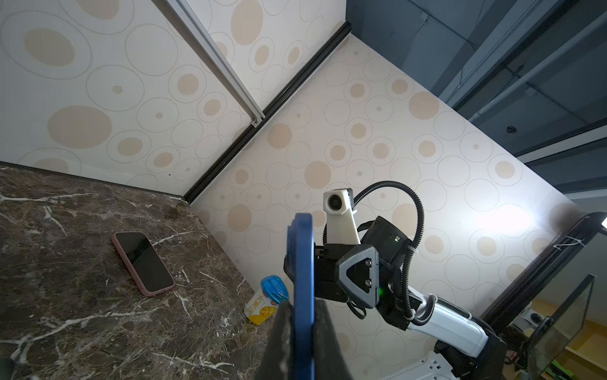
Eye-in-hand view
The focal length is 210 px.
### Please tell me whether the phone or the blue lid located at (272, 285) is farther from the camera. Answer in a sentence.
In terms of distance to the camera, between the phone and the blue lid located at (272, 285) the larger belongs to the blue lid.

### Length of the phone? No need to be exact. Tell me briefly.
Along its longest axis, the phone measures 6 inches.

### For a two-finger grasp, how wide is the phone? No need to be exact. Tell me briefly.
The estimated width of the phone is 3 inches.

